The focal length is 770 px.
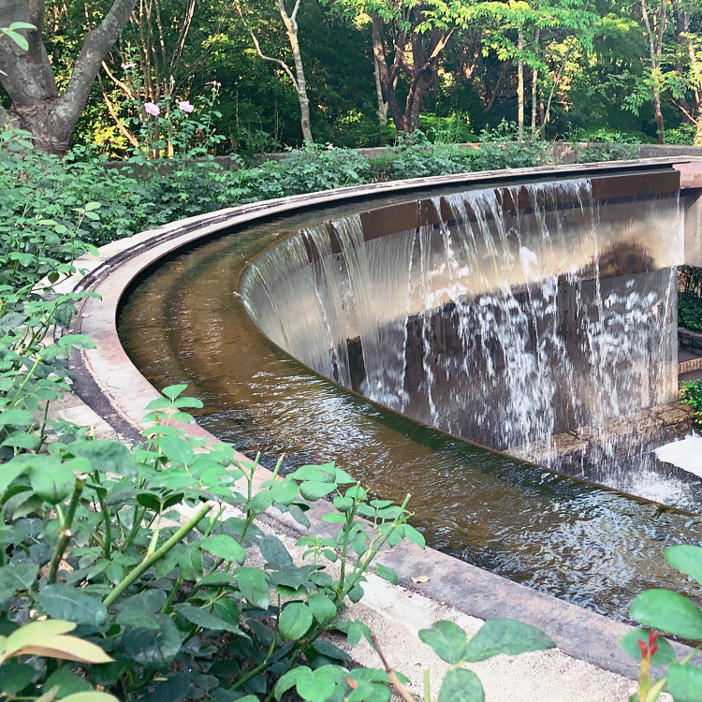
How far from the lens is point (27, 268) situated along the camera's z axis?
12.9 ft

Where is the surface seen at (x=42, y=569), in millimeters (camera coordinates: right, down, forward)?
(-627, 444, 1556)

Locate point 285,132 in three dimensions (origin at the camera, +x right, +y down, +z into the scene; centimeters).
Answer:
(-132, -444, 1553)

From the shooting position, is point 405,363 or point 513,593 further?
point 405,363

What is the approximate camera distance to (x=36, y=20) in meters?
7.86

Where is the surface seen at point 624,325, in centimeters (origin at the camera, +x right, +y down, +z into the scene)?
(382, -36, 1069)

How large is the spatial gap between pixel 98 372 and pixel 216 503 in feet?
4.04

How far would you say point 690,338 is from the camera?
45.7ft

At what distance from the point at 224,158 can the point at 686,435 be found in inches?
323

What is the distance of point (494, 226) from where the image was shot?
8375 mm

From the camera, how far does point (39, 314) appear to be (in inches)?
101

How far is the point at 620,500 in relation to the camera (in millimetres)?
2146

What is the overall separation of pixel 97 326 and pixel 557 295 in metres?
7.06

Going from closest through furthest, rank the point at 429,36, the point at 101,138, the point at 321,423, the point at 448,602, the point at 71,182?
the point at 448,602 → the point at 321,423 → the point at 71,182 → the point at 101,138 → the point at 429,36

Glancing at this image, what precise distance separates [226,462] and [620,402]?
10400 mm

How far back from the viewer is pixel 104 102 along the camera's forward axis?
12773 millimetres

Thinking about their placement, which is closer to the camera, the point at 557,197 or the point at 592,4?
the point at 557,197

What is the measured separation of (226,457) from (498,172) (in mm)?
9344

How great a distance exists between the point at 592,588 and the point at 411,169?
354 inches

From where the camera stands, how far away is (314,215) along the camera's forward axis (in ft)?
22.6

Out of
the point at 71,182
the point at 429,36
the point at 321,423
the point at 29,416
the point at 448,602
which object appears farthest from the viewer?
the point at 429,36

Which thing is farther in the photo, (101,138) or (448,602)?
(101,138)

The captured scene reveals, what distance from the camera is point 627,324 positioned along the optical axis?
10.7 m
